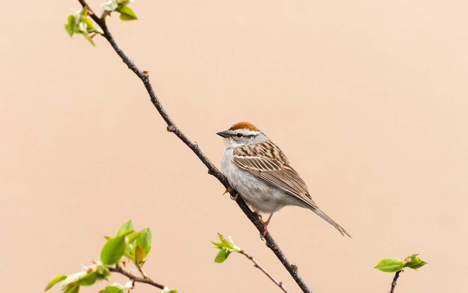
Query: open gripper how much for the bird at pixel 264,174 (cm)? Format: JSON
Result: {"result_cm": 4.8}
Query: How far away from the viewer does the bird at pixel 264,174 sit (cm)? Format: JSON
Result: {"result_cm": 49.7}
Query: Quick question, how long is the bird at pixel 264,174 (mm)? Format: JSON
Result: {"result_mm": 123}
